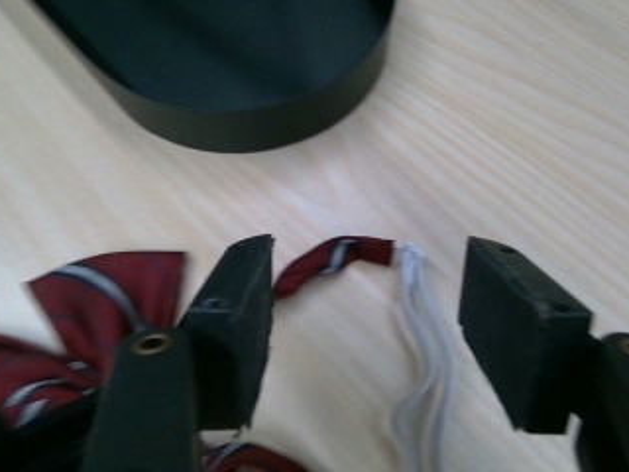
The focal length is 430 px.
Estimate depth: the point at (498,290). [millimetres] Roughly is fine. Answer: In camera coordinates, the point at (498,290) has a depth of 82 mm.
Judging from the image, how far is the point at (411,252) from the point at (250,258), in millimetres? Roughly is fine. Answer: Measured in 3D, the distance from the point at (411,252) to the point at (250,258) is 101 mm.
Depth difference? the point at (425,146) vs. the point at (343,445). [millimetres] Roughly is fine. Answer: The point at (425,146) is more remote from the camera than the point at (343,445) by 50 mm.
